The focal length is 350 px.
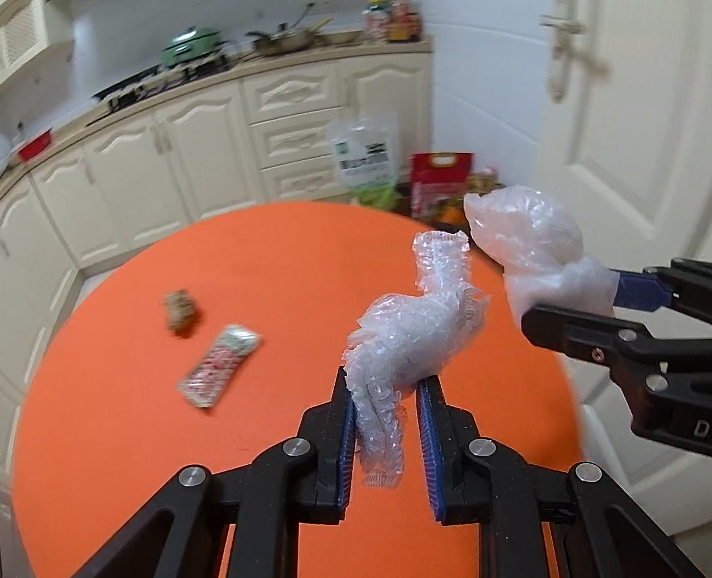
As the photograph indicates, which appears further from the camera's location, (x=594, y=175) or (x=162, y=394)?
(x=594, y=175)

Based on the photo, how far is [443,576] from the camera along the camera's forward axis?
13.8 cm

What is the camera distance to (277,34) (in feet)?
3.932

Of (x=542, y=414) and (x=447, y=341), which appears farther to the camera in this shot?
(x=542, y=414)

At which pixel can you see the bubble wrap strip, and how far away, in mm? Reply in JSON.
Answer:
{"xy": [417, 325], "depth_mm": 110}

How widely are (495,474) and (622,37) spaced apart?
54.8 cm

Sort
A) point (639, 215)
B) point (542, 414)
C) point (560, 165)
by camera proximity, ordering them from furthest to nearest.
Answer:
point (560, 165)
point (639, 215)
point (542, 414)

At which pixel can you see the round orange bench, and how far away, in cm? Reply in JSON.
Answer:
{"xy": [156, 461], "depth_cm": 19.7}

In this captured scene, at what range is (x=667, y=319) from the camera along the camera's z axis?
34.9cm

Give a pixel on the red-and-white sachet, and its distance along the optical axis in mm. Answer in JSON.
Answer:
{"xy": [220, 363], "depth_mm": 252}

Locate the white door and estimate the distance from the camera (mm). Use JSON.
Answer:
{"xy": [638, 93], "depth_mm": 309}

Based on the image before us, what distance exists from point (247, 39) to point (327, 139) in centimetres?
62.3

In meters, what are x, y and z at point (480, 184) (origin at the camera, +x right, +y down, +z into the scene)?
(0.370, -0.317, 1.000)

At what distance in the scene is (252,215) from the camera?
401 millimetres

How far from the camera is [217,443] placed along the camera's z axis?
0.679 ft

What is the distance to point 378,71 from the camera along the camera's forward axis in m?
1.208

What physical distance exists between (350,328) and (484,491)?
0.652ft

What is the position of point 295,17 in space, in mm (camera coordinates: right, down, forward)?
(-324, -1312, 1353)

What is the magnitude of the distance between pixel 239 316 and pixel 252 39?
1.511 metres

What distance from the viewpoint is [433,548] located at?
15.1 centimetres

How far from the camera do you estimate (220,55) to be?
1232 millimetres
